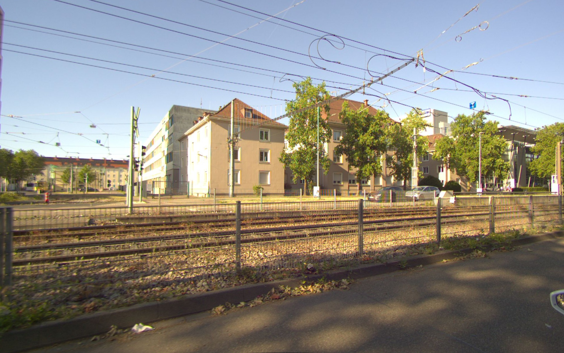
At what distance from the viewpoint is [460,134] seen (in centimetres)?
5922

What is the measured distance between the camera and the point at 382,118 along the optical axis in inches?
1734

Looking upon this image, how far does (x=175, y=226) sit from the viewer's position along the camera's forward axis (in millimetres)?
9541

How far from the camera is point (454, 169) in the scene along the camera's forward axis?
5979cm

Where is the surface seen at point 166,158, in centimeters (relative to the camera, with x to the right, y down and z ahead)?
(-2725, -433, 6668)

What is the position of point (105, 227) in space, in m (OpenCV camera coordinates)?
(-5.14, 1.36, 8.34)

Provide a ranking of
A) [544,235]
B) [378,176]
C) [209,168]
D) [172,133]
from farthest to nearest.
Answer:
1. [172,133]
2. [378,176]
3. [209,168]
4. [544,235]

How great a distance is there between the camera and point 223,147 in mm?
38369

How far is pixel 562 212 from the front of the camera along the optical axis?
437 inches

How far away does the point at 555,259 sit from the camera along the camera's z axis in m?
5.85

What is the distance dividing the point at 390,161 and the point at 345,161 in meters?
7.92

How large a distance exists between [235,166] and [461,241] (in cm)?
3446

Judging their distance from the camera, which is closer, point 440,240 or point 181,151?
point 440,240

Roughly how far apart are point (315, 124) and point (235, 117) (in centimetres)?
1076

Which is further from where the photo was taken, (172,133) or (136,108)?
(172,133)

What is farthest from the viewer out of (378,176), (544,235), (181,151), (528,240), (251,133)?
(378,176)

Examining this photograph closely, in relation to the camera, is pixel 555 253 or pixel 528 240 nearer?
pixel 555 253

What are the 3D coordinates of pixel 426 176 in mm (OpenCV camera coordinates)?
(28318, -434, 57495)

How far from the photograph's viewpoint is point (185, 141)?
164 ft

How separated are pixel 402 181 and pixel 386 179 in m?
6.65

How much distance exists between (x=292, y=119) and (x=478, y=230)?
34.3 metres

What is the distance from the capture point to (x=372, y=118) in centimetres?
4566

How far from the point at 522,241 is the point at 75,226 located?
13090 millimetres
